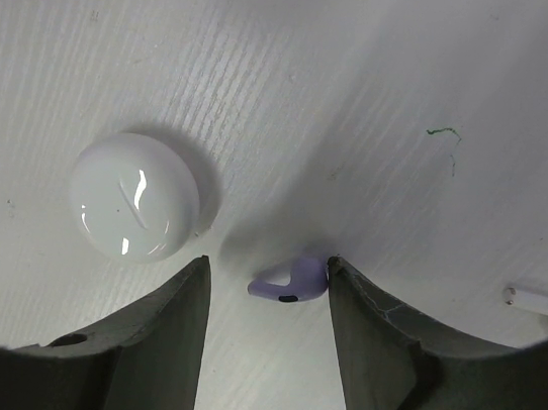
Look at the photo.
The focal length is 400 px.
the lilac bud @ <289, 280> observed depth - 16 cm
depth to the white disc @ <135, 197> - 14 cm
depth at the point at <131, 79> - 14 cm
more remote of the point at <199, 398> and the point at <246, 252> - the point at <199, 398>
